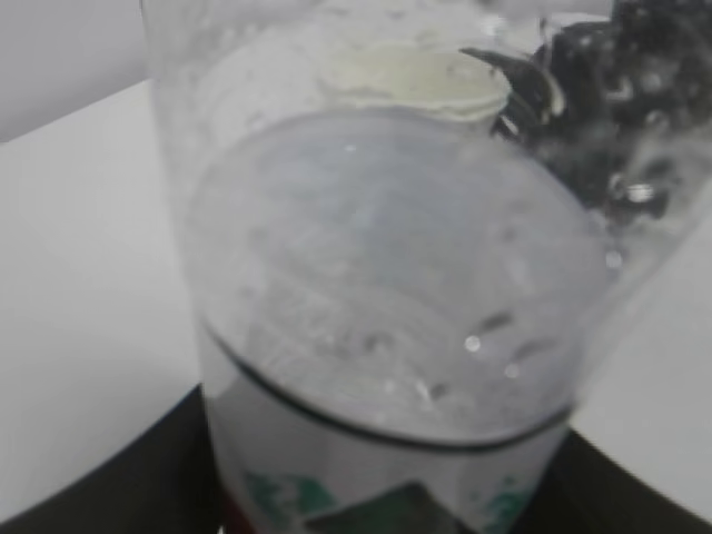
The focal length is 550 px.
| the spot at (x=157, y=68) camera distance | 0.396 m |
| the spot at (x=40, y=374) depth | 0.212 m |
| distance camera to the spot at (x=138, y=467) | 0.079 m |
